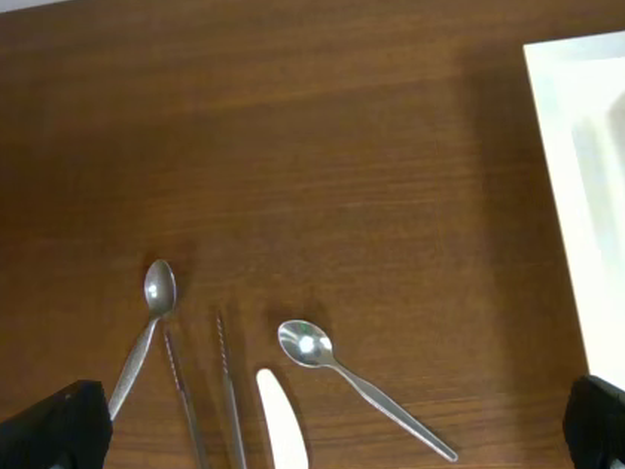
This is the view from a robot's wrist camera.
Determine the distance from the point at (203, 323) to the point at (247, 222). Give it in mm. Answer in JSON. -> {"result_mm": 82}
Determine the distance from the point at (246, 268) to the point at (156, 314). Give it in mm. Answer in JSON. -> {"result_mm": 75}
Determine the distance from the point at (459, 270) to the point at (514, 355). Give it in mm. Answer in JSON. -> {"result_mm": 66}
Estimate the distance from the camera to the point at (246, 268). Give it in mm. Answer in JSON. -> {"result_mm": 366}
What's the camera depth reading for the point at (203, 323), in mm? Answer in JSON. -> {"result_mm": 362}
